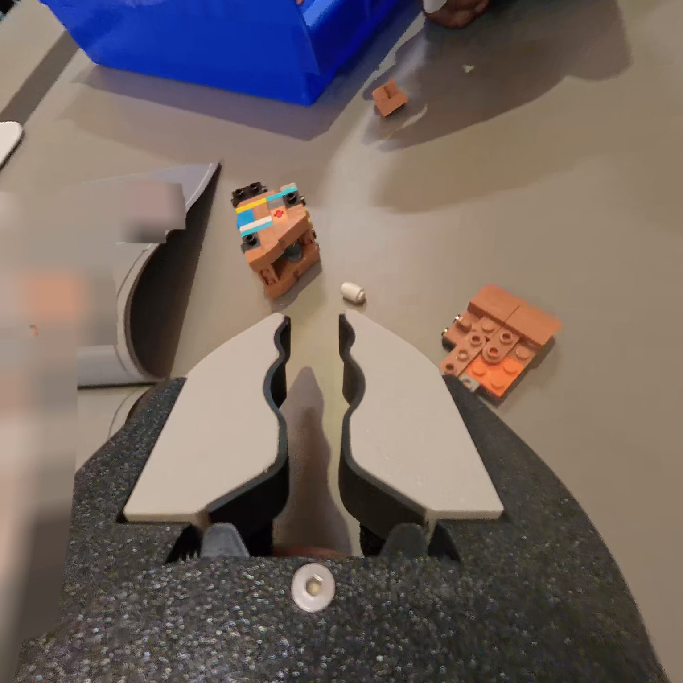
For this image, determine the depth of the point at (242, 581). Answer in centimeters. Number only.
4.9

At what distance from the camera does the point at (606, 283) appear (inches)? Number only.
6.5

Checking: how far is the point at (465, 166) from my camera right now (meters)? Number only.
0.206

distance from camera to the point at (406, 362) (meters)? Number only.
0.101

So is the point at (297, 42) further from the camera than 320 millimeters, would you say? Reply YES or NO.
NO

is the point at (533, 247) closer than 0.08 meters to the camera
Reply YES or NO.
NO

